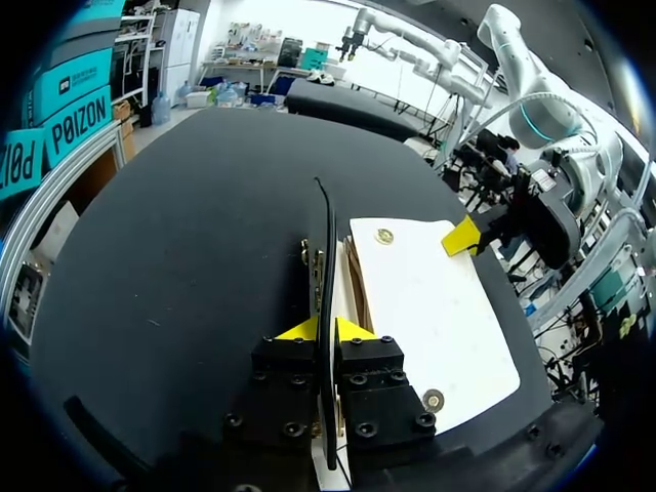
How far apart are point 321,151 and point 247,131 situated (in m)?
0.17

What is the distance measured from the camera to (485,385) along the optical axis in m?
0.11

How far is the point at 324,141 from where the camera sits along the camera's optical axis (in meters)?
0.45

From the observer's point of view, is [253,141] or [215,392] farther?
[253,141]

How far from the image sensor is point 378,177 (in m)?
0.39

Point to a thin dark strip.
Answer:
[330, 257]

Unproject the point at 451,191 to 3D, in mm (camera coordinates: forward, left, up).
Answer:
(475, -314, 134)

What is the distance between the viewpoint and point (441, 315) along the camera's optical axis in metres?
0.15

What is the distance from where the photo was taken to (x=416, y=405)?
5.4 cm

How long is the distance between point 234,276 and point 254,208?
9.6 centimetres

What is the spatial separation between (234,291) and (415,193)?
0.36 m

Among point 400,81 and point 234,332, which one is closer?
point 234,332

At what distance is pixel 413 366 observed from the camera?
0.12 meters

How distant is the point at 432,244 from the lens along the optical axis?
0.663 ft

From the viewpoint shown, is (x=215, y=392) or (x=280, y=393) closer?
(x=280, y=393)

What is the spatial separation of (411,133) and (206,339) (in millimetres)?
1191

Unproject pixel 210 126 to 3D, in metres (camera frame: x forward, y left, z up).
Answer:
(0.391, 0.267, 0.269)

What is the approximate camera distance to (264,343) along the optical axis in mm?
85
